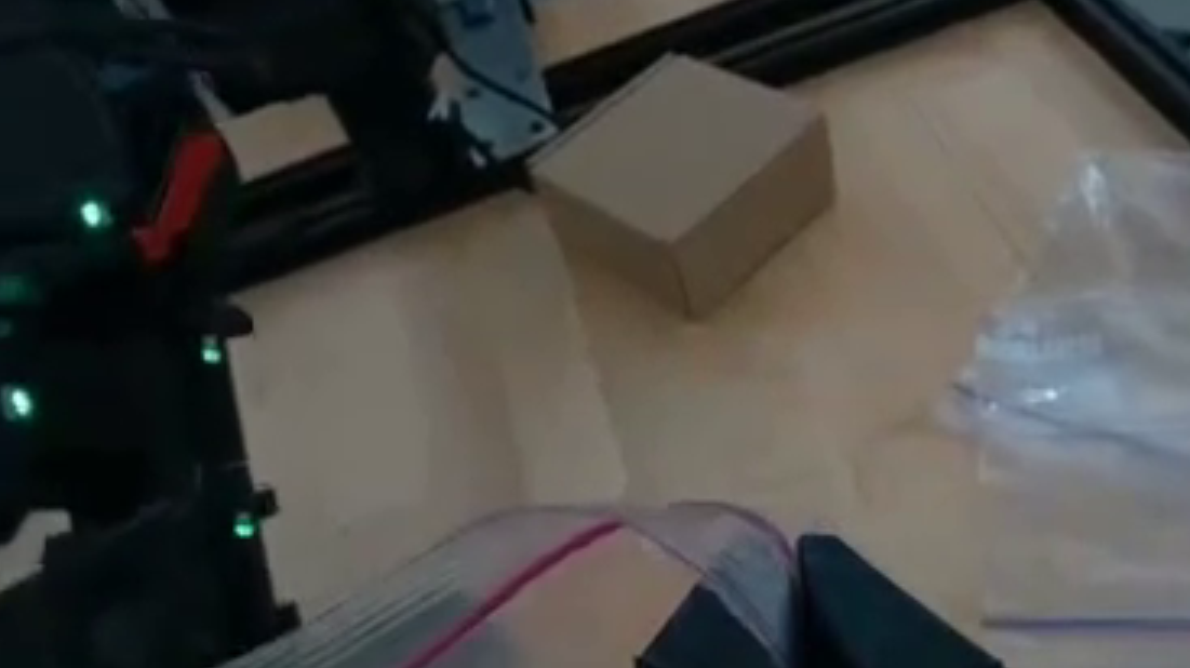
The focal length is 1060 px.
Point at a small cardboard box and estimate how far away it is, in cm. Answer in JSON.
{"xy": [685, 179], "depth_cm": 48.3}
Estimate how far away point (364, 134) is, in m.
0.561
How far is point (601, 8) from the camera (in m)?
0.687
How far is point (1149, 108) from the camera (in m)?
0.517
